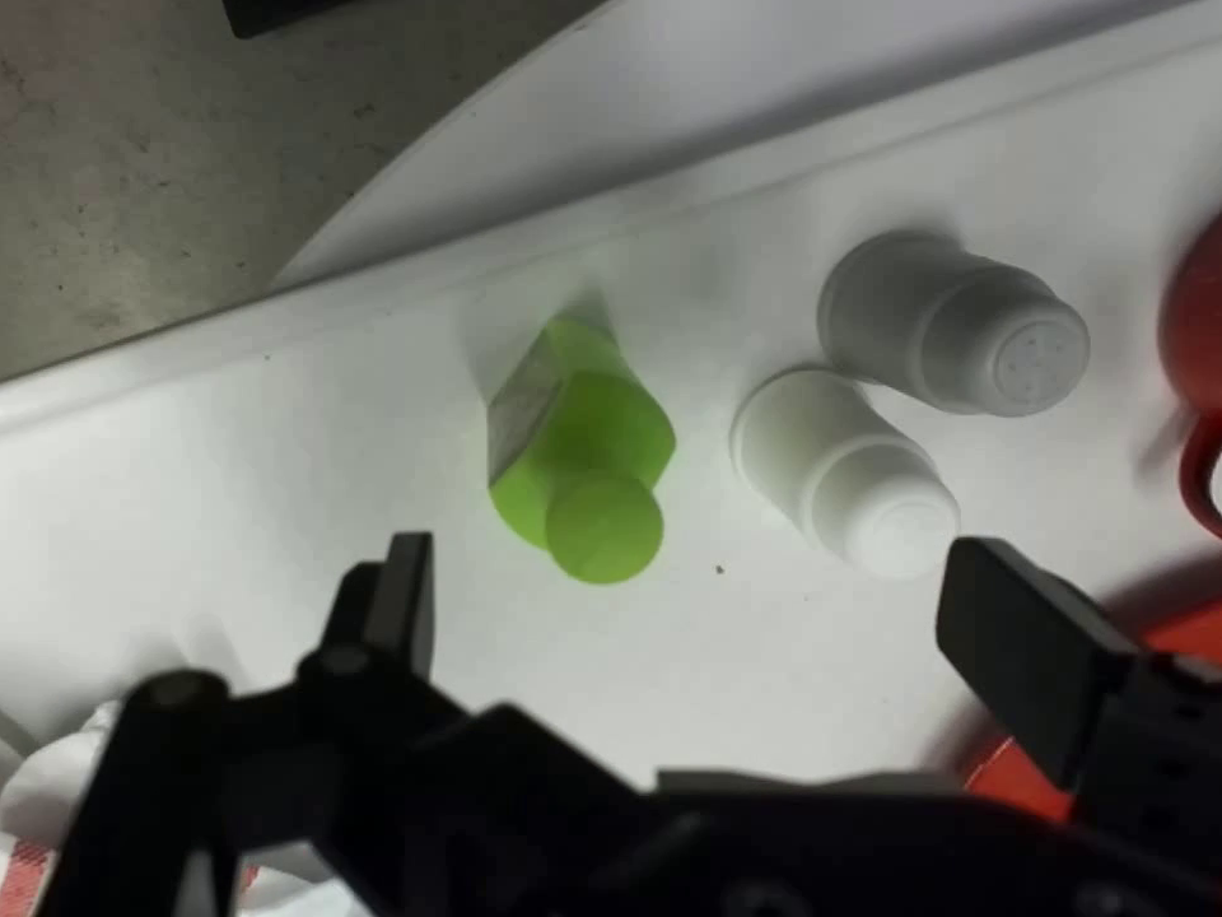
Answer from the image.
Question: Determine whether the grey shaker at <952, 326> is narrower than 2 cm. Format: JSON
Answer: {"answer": false}

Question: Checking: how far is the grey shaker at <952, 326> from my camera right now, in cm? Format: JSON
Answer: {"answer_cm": 21.4}

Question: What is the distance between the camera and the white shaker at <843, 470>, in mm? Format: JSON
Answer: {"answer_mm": 225}

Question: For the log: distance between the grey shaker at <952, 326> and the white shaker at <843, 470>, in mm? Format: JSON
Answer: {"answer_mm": 41}

